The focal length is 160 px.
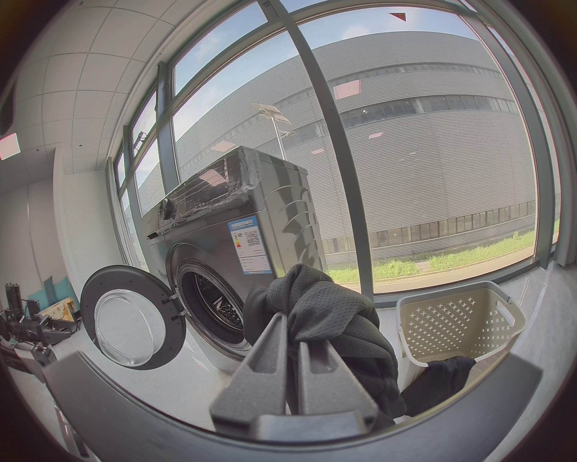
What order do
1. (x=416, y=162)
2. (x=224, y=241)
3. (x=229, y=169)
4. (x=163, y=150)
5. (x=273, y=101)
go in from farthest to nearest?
(x=163, y=150), (x=273, y=101), (x=416, y=162), (x=224, y=241), (x=229, y=169)

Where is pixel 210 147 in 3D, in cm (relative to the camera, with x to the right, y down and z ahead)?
(-62.3, -66.2, 107.6)

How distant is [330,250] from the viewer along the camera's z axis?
0.908 m

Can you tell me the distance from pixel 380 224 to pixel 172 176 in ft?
5.862

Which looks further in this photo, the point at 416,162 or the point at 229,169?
the point at 416,162

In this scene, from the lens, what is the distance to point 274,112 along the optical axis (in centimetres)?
81.4

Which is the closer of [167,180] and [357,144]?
[357,144]

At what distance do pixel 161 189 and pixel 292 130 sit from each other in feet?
4.792

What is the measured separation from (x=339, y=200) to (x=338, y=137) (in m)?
0.328

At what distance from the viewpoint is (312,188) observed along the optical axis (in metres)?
0.858

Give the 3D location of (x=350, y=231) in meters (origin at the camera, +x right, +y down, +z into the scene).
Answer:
(0.343, 0.001, 0.832)

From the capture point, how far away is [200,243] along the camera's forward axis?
34.6 centimetres

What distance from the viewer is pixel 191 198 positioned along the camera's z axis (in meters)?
0.317

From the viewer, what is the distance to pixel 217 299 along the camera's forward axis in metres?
0.644

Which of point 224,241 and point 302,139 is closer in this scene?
point 224,241

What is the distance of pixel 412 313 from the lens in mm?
401

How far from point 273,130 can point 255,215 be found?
82.6 cm

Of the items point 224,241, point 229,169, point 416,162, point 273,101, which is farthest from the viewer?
point 273,101

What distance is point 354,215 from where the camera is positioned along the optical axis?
687mm

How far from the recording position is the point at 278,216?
0.322 m

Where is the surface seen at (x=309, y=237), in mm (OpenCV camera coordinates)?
(65, 21, 483)

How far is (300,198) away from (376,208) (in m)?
0.523

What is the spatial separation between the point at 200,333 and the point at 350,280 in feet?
2.775
